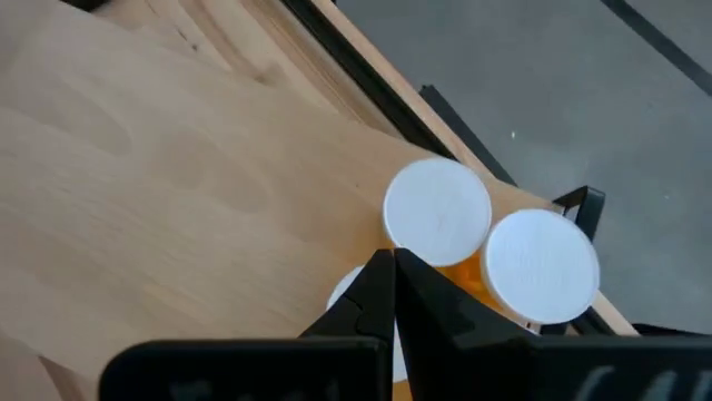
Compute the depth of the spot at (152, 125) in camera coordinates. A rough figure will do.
about 22 centimeters
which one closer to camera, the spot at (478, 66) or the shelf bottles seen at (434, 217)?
the shelf bottles seen at (434, 217)
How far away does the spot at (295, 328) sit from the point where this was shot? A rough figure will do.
about 20 centimeters
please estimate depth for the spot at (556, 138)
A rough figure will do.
about 124 centimeters
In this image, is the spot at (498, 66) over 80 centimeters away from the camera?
yep
